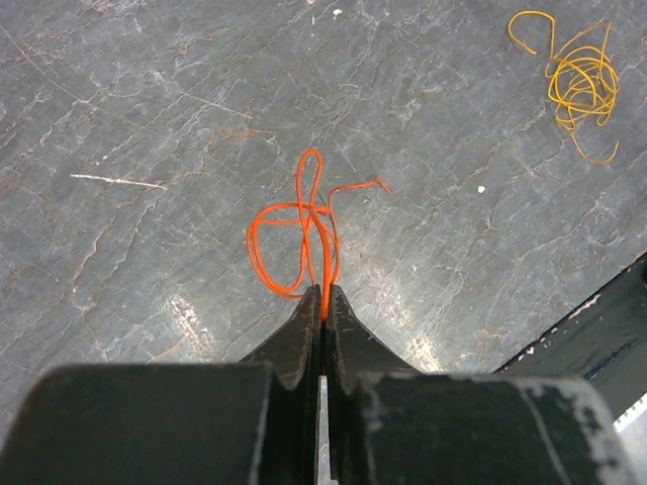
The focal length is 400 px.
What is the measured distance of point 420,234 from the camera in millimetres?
352

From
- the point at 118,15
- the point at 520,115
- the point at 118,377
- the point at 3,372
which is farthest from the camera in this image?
the point at 520,115

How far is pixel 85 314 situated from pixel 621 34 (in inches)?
22.17

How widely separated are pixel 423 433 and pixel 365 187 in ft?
1.050

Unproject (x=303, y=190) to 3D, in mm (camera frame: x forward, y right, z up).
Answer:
(332, -22, 44)

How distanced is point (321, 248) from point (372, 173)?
0.079 metres

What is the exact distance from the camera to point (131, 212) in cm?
30.5

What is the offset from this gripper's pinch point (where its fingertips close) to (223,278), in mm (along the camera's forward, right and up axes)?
(168, -82, -9)

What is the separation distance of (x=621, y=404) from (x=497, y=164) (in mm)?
267

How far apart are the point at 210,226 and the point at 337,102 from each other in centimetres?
15.0

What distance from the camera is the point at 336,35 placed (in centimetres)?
34.2

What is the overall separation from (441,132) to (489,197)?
0.247 ft

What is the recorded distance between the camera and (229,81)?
0.322 metres

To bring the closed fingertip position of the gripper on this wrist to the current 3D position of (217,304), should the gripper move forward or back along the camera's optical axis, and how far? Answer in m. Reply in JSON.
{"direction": "forward", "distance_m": 0.167}

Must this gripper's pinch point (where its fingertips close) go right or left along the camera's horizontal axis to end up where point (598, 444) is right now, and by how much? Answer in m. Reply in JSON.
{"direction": "right", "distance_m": 0.023}

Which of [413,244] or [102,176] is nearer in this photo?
[102,176]

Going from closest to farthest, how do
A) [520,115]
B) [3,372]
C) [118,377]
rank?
[118,377]
[3,372]
[520,115]

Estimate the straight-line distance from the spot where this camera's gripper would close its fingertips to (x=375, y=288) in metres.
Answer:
0.199

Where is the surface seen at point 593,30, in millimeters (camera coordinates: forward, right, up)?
(397, 267, 215)

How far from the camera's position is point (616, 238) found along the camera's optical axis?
39.5 cm

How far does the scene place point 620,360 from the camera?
387 mm

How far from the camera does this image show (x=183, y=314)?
1.019ft

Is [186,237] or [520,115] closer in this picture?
[186,237]

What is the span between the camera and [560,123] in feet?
1.265

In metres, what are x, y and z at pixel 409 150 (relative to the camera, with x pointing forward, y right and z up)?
(0.353, 0.071, 0.083)

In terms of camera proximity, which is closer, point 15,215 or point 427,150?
point 15,215

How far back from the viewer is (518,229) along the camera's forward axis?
373mm
